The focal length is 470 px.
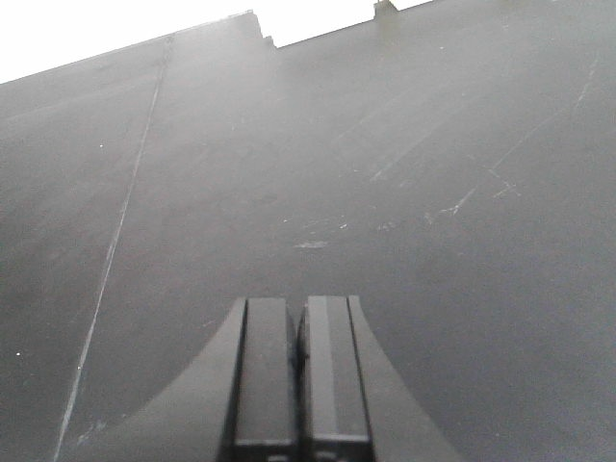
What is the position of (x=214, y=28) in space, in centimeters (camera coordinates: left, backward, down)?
(12.5, -72.3, -27.7)

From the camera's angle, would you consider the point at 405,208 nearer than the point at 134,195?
Yes

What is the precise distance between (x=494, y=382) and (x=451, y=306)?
4.7 centimetres

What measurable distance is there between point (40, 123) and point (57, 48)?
0.21 metres

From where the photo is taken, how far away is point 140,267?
0.35 m

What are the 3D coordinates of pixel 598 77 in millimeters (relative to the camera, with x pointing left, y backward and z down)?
(-246, -388, -108)

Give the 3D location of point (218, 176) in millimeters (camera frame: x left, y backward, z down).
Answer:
(69, -414, -30)

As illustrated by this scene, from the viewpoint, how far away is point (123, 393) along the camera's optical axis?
0.893ft

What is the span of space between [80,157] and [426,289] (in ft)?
1.31

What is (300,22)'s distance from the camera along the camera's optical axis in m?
0.59

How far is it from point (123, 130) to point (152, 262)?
9.50 inches

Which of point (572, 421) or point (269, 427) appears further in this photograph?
point (572, 421)

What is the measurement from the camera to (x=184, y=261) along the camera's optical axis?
1.118 ft

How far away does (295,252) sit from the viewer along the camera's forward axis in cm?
32.0

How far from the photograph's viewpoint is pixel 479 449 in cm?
20.3

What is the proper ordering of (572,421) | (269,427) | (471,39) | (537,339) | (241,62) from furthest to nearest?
(241,62) → (471,39) → (537,339) → (572,421) → (269,427)

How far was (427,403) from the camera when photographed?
219 millimetres

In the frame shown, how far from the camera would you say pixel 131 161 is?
1.558 ft

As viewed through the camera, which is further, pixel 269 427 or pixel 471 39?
pixel 471 39

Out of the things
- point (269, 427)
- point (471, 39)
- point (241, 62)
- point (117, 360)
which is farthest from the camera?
point (241, 62)

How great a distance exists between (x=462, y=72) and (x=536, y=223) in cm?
21.1

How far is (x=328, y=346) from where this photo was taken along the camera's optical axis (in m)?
0.09

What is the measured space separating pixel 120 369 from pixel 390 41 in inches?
17.21
